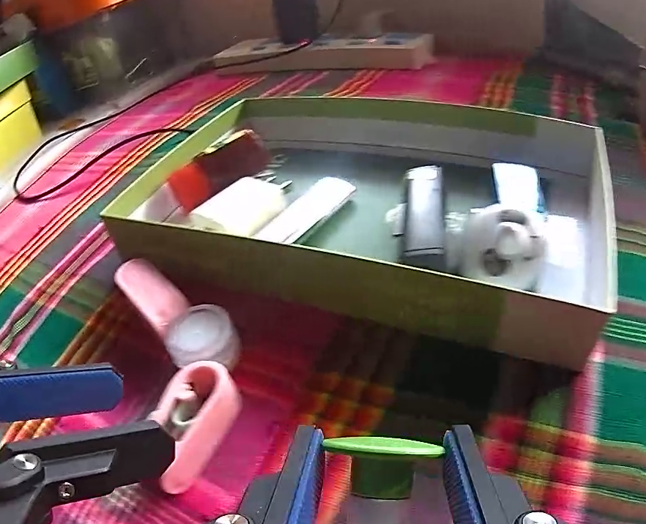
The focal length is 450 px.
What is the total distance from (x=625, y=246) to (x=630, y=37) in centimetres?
35.3

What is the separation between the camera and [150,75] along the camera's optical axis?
609mm

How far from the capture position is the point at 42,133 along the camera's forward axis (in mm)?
527

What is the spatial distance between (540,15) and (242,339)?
0.48 meters

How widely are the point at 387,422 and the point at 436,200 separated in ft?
0.32

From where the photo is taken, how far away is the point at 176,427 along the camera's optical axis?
14.5 cm

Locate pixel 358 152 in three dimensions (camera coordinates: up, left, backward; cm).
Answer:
(7.2, -2.2, -28.9)

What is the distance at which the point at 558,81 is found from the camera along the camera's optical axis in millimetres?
387

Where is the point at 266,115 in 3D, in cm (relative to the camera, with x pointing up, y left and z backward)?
(10.6, 4.2, -31.3)

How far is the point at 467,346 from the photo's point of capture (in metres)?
0.16

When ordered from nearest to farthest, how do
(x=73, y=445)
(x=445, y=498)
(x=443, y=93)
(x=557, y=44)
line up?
1. (x=73, y=445)
2. (x=445, y=498)
3. (x=443, y=93)
4. (x=557, y=44)

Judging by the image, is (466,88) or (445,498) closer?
(445,498)

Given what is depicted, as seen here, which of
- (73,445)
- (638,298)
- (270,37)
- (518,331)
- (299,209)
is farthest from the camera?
(270,37)

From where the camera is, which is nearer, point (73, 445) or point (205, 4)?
point (73, 445)

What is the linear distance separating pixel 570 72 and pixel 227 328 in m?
0.45

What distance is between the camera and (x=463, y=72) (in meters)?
0.42

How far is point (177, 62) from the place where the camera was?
648 millimetres

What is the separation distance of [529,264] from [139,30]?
63.7 cm

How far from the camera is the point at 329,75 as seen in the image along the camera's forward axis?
44.5 cm

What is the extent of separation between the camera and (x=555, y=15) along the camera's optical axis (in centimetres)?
39.8

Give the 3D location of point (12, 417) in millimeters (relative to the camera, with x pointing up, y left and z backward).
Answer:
(-49, 112, -125)

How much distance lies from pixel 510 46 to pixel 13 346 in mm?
554
